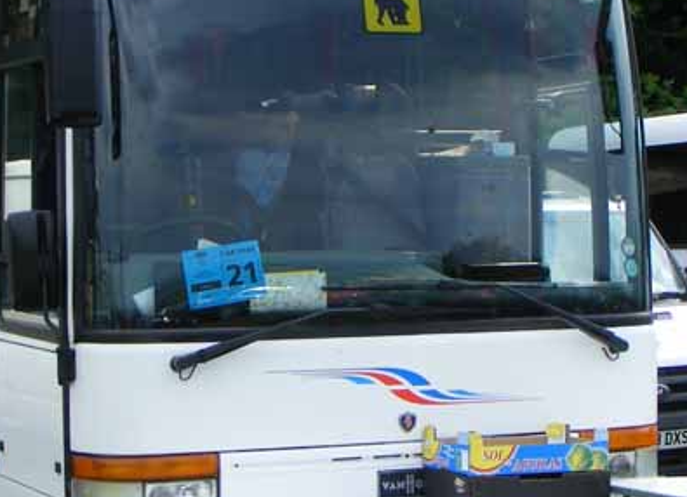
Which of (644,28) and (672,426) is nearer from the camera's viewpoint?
(672,426)

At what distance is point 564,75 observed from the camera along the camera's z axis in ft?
25.6

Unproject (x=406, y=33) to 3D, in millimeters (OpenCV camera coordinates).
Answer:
(246, -847, 7515)

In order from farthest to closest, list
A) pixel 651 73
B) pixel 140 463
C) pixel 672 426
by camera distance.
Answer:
pixel 651 73 > pixel 672 426 > pixel 140 463

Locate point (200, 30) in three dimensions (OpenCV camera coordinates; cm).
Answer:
(-54, -83, 723)

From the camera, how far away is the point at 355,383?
7.30m

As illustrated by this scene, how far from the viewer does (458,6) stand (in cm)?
762

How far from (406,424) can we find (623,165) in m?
1.46

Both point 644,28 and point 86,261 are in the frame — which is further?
point 644,28

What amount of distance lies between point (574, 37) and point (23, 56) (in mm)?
2297

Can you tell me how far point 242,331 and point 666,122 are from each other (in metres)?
10.9

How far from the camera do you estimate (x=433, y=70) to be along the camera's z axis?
7.54 metres

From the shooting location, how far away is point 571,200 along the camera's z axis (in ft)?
25.4

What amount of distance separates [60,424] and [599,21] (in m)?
2.77

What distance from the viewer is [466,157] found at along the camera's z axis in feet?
24.8

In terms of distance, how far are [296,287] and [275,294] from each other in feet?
0.29

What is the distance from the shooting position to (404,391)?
7388 mm

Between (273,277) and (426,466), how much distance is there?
967 millimetres

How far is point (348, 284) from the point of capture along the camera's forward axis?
23.9 feet

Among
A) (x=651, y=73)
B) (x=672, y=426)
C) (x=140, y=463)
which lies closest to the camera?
(x=140, y=463)

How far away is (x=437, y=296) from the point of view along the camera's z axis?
24.4 ft

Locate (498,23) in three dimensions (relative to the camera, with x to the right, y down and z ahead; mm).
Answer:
(621, -905, 7680)

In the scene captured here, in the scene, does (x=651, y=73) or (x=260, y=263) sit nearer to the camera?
(x=260, y=263)
